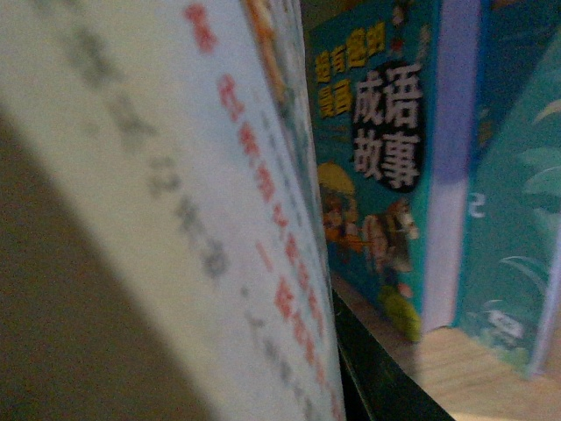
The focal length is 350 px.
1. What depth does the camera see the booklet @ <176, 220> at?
1.8 inches
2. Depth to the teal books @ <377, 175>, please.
10.6 inches
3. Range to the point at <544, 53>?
7.1 inches
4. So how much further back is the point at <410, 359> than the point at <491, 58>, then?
1.6 inches
